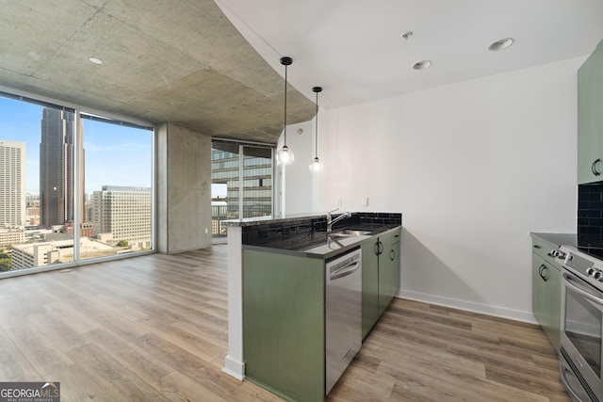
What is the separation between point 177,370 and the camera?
186 cm

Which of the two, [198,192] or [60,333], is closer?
[60,333]

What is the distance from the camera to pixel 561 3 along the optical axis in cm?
182

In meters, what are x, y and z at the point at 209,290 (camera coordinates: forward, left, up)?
(3.54, 1.29, -1.25)

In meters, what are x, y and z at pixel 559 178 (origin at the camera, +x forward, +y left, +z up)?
(2.57, -2.61, 0.23)

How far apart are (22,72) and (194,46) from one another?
104 inches

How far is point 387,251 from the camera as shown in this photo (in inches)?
109

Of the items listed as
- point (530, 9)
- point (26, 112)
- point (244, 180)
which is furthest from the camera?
point (244, 180)

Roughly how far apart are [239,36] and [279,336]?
284 cm

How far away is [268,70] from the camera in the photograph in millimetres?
3359

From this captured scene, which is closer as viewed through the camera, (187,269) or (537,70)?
(537,70)

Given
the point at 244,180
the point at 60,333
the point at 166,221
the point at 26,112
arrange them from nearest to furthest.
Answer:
the point at 60,333 → the point at 26,112 → the point at 166,221 → the point at 244,180

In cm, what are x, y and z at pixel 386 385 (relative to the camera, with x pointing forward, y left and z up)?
(172, -58, -125)

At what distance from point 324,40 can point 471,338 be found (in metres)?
3.05

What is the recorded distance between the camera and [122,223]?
5336 mm

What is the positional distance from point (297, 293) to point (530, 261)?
2.69 meters

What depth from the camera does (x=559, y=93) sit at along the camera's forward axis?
2574mm

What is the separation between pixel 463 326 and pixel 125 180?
20.6ft

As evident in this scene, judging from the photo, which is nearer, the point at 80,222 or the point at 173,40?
the point at 173,40

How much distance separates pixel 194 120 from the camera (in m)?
5.53

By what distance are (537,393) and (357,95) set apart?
10.9 ft

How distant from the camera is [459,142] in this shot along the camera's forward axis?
303 centimetres

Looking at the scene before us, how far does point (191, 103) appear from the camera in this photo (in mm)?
4551
